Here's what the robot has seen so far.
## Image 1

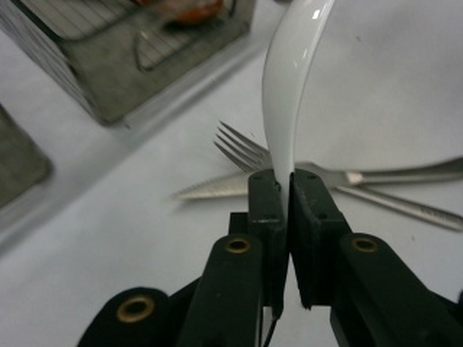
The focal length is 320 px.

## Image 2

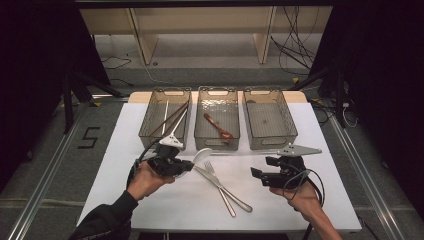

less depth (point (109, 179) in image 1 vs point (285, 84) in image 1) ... Point (285, 84) in image 1.
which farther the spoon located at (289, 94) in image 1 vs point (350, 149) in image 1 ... Point (350, 149) in image 1.
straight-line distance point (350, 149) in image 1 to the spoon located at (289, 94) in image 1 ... 16 centimeters.
